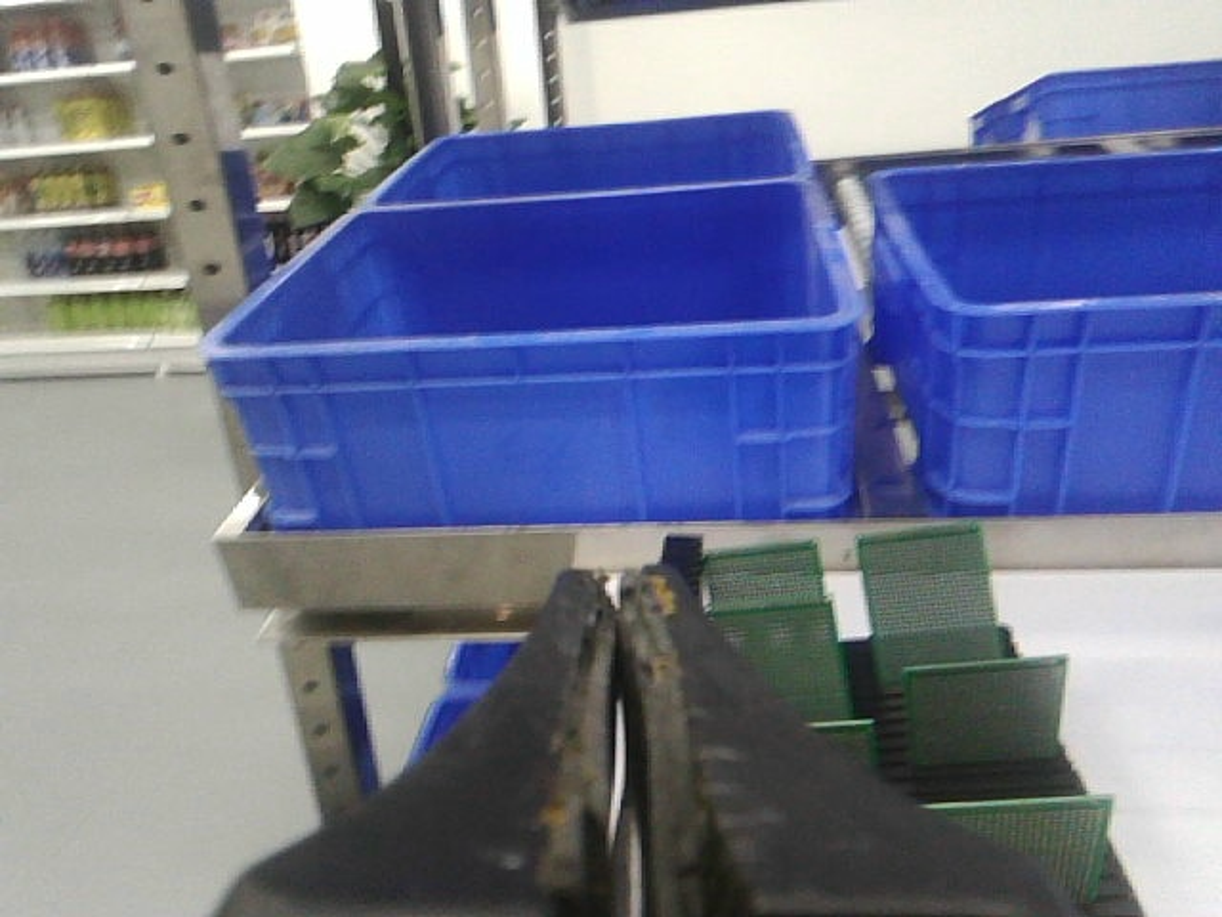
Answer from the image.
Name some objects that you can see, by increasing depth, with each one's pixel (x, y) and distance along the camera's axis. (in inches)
1. green mesh panel: [1068, 835], 12.4 in
2. green mesh panel: [858, 736], 13.9 in
3. green mesh panel: [1003, 709], 15.2 in
4. green mesh panel: [795, 648], 17.1 in
5. green mesh panel: [928, 598], 18.5 in
6. green mesh panel: [783, 572], 19.1 in
7. blue plastic crate: [1051, 331], 21.5 in
8. blue plastic crate: [678, 354], 22.6 in
9. blue plastic crate: [755, 146], 44.1 in
10. blue plastic crate: [1123, 100], 66.7 in

